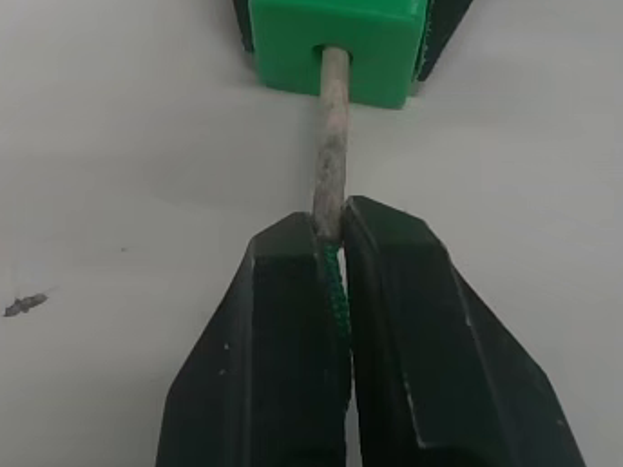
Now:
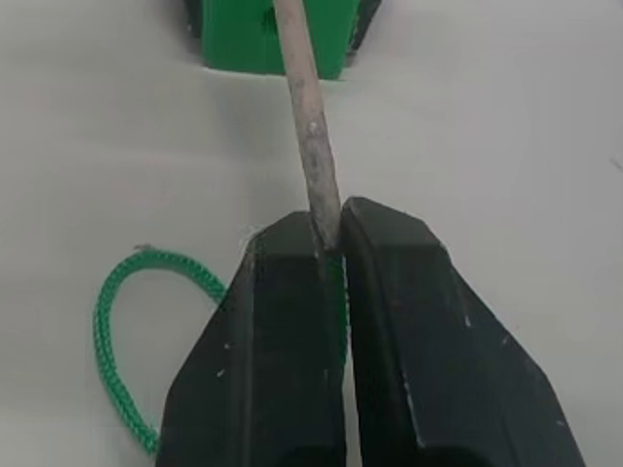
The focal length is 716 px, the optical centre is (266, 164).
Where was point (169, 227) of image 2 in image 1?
hidden
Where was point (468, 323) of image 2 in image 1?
on the gripper
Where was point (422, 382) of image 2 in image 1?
on the gripper
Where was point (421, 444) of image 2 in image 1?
on the gripper
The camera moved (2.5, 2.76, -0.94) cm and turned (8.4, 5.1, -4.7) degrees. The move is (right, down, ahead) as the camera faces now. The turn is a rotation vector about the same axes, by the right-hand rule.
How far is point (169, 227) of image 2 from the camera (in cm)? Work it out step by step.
In image 1: hidden, so can't triangulate
Depth ≈ 13.0 cm
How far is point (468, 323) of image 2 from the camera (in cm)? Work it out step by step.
In image 1: it moves with the camera, so can't triangulate
Depth ≈ 6.9 cm
